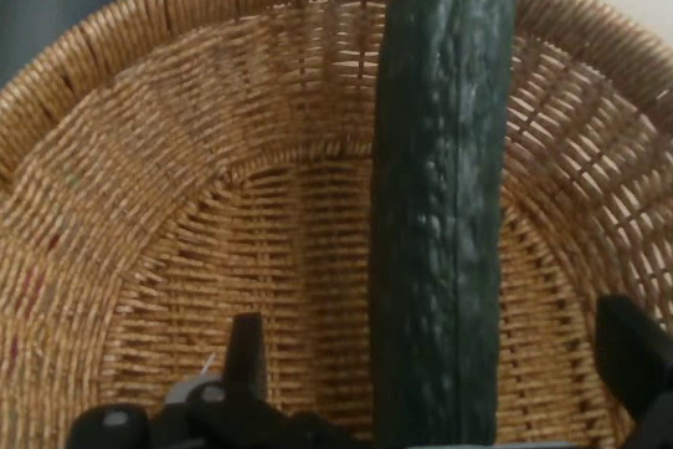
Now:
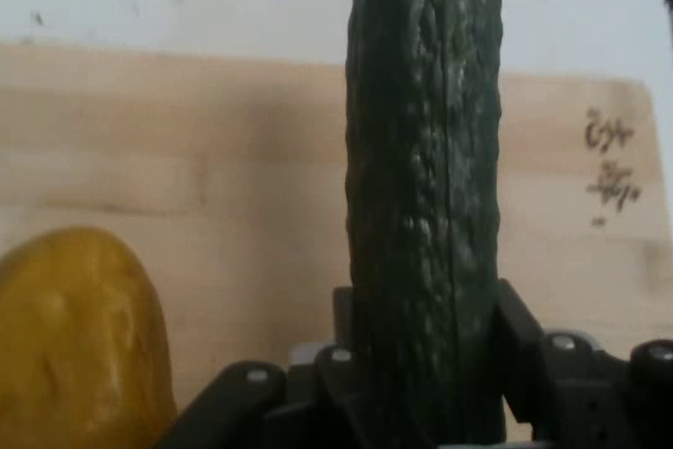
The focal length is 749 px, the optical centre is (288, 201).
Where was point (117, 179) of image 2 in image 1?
out of view
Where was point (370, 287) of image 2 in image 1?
moved
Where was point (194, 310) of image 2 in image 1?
out of view
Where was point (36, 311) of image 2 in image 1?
out of view
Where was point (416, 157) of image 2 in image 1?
moved
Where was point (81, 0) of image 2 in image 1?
out of view
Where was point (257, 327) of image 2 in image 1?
out of view
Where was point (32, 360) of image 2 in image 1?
out of view
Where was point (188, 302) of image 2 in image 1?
out of view
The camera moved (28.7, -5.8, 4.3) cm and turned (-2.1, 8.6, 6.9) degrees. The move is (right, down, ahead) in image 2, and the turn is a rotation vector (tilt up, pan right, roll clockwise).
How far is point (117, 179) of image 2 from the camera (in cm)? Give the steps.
Match in image 1: out of view, so can't triangulate
Depth ≈ 28.1 cm
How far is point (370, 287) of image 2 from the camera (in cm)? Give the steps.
Match in image 1: it moved, so can't triangulate
Depth ≈ 15.8 cm
